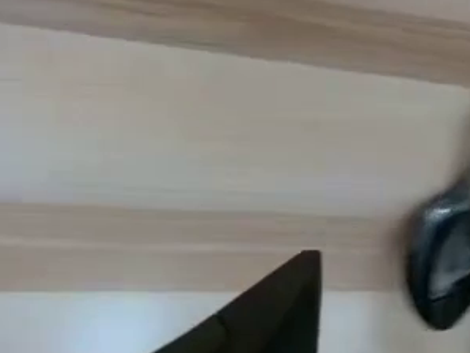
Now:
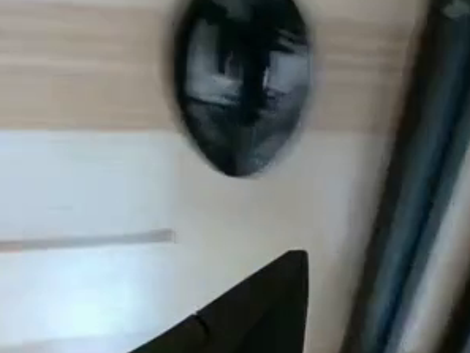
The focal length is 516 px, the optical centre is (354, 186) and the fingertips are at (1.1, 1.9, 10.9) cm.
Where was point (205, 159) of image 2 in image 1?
[415, 314]
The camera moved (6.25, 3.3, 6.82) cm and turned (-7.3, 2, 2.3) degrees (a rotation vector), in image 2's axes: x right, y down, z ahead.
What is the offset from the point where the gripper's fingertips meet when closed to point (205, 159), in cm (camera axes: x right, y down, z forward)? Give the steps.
Same point in image 1: (415, 314)
Lens distortion: small
Without the rotation = (415, 314) rotated by (7.3, -2, -2.3) degrees = (399, 244)
Shift in x = 399 − 205 = 194 px
Pixels from centre = 399 − 354 = 45 px
Depth = (focal length × move right − pixels from centre × move ahead) ÷ shift = (516 × 6.25 − 45 × 6.82) ÷ 194 = (3225 − 306.9) ÷ 194 = 2918.1 ÷ 194 = 15.0 cm
Right of the camera = (x − centre x) × depth ÷ focal length = (205 − 354) × 15.0 ÷ 516 = -4.3 cm
Down from the camera = (y − centre y) × depth ÷ focal length = (159 − 186) × 15.0 ÷ 516 = -0.8 cm
Offset = (right, down, depth) − fingertips = (-4.3, -0.8, 15.0) − (1.1, 1.9, 10.9) = (-5.4, -2.7, 4.1) cm
Between the fingers? no
